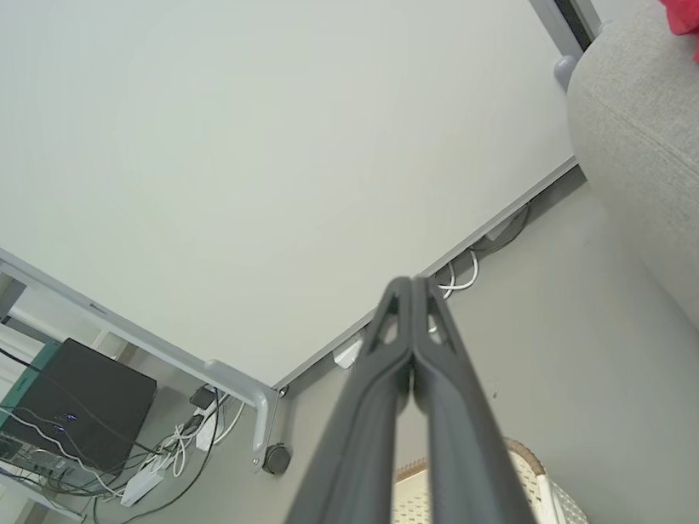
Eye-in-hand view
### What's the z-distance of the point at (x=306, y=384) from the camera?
110.9 centimeters

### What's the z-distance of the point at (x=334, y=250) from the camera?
83.1 centimeters

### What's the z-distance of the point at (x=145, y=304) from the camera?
91.4 centimeters

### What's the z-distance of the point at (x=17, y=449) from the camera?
153.2 centimeters

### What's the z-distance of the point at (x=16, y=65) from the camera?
65.6 centimeters

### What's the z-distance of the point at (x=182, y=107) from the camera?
68.6 centimeters

